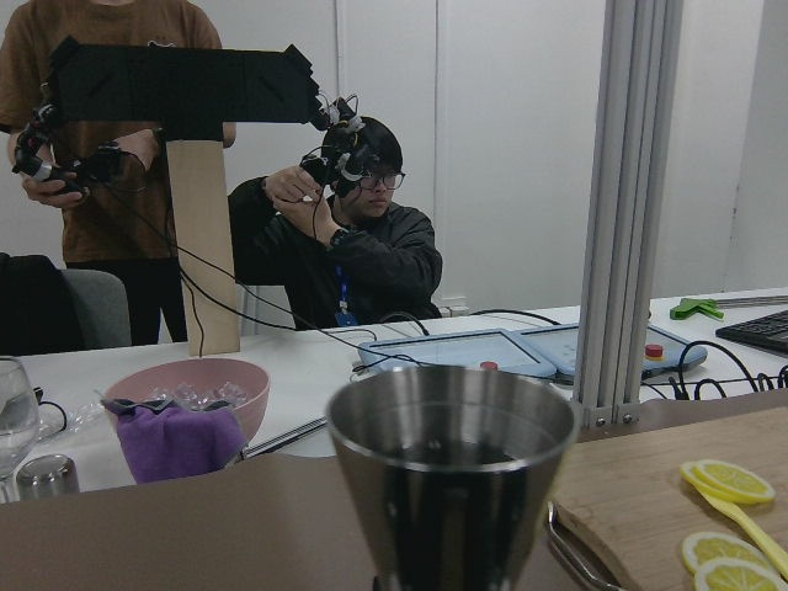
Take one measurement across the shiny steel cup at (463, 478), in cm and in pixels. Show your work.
True size ~ 3.7 cm
Edge pixels: (345, 478), (553, 478)
Size in pixels = 553 - 345 = 208 px
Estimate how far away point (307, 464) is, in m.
0.524
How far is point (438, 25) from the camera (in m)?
2.404
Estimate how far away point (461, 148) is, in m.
2.568
